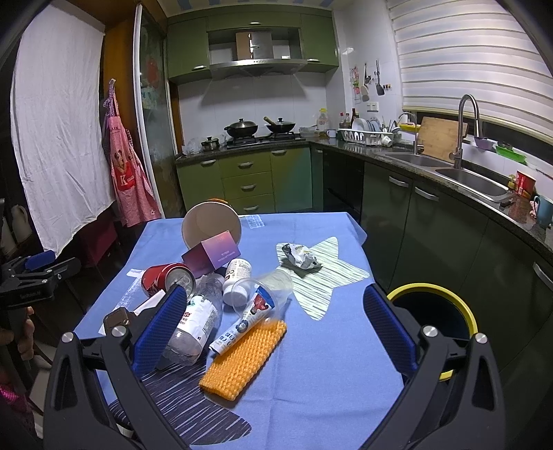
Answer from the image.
| estimated depth of the yellow-rimmed bin at <433, 311> | 356 mm |
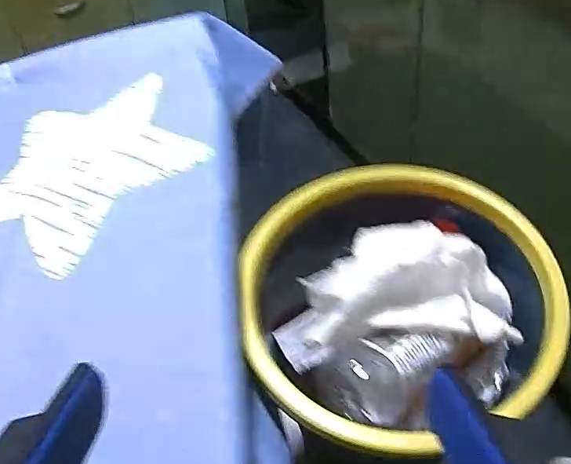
| estimated depth of point <198, 172> | 344 mm |
